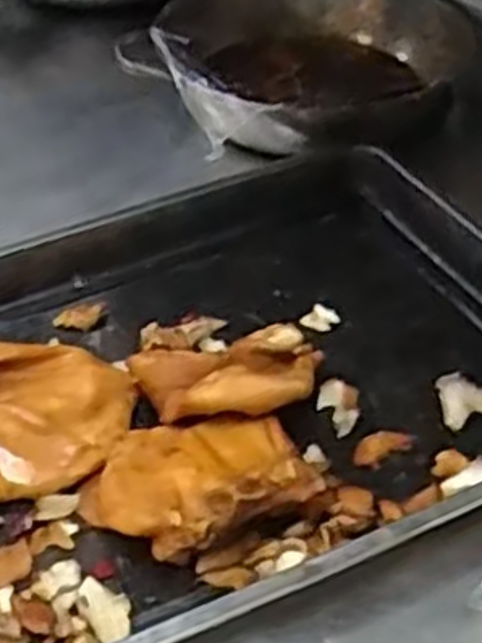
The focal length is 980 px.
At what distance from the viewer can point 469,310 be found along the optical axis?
83.9 cm

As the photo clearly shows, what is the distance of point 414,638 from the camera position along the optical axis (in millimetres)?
629

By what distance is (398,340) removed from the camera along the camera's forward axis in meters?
0.82

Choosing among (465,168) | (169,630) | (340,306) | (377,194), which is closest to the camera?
(169,630)

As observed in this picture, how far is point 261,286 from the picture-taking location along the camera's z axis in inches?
34.88

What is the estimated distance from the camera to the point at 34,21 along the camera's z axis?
1302 millimetres

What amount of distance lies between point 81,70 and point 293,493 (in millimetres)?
718

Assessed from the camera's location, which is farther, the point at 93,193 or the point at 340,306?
the point at 93,193

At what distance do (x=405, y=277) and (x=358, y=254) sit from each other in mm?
49

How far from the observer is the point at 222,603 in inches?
22.85

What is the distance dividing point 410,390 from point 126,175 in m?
0.38

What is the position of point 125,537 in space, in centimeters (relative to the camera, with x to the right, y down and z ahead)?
(-7.9, 14.7, 65.6)

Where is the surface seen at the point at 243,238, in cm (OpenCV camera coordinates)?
(0.1, -7.7, 92.0)

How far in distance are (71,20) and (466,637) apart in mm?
962

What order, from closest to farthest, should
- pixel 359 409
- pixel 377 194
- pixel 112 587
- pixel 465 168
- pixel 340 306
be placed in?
pixel 112 587 → pixel 359 409 → pixel 340 306 → pixel 377 194 → pixel 465 168

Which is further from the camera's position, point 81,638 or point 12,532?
point 12,532

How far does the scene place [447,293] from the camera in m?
0.86

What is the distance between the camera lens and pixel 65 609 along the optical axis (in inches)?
24.45

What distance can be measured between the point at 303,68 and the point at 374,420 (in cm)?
51.3

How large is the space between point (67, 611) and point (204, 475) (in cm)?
12.6

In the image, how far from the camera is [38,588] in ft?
2.03

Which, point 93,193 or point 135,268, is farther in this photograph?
point 93,193

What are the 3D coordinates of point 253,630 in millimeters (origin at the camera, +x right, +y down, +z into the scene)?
(7, 199, 626)
